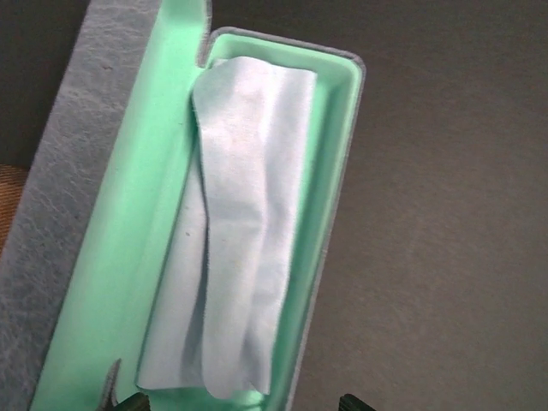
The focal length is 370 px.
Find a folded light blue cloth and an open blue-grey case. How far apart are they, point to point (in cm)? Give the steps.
Folded light blue cloth: at (242, 213), depth: about 14.8 cm
Open blue-grey case: at (41, 257), depth: about 7.9 cm
Difference in the image plane: about 4.3 cm
Depth difference = 14.8 - 7.9 = 6.9 cm
Total distance = sqrt(difference in the image plane^2 + depth difference^2) = sqrt(4.3^2 + 6.9^2) = 8.1 cm
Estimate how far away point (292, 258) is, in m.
0.157
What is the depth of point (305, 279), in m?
0.151
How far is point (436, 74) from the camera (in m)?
0.172
